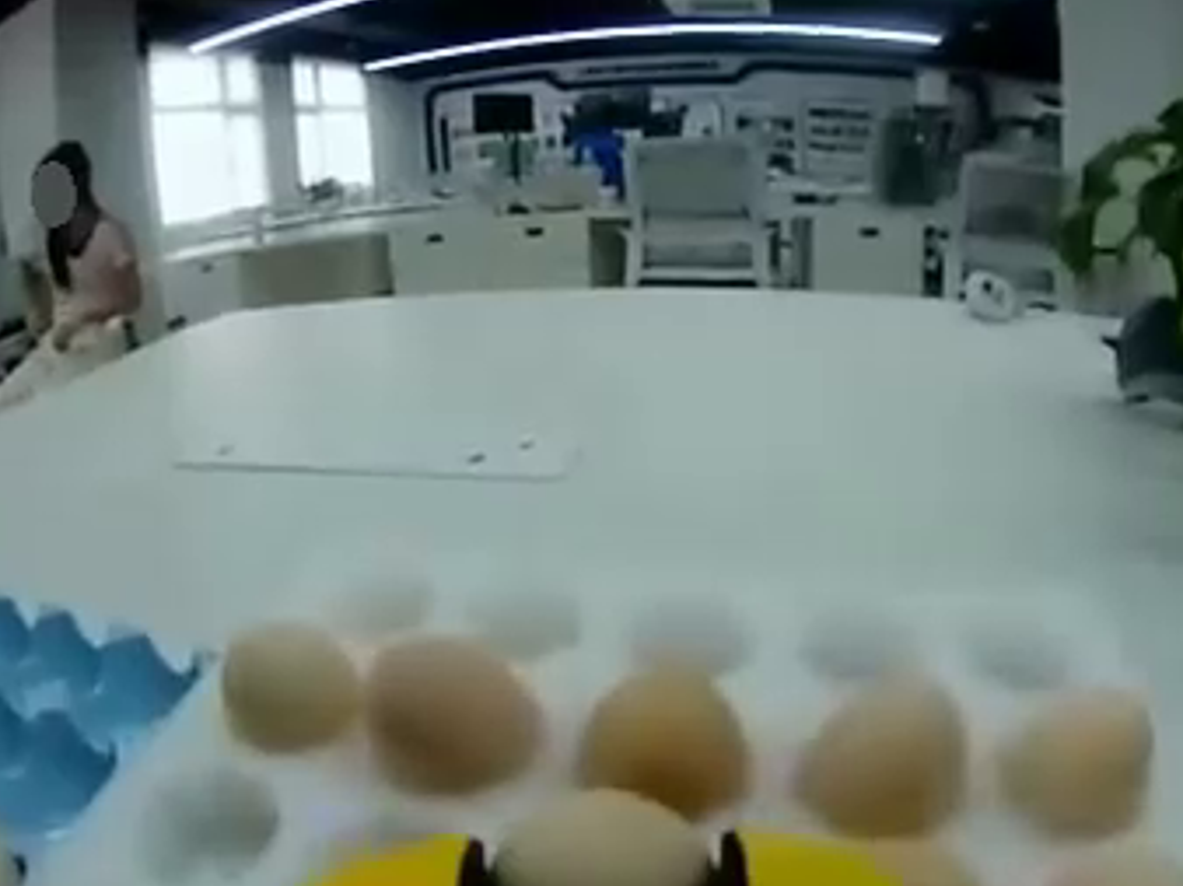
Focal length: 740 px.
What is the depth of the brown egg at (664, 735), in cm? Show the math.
Actual span ≈ 3.7 cm
Opposite edges: (593, 712), (746, 761)
Apparent span = √((746 - 593)² + (761 - 712)²) = 161 px
Distance from the camera = focal length × actual span / apparent span = 740 × 3.7 / 161 = 17.0 cm
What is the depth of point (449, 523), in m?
0.360
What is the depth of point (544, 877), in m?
0.104
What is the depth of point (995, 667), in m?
0.191
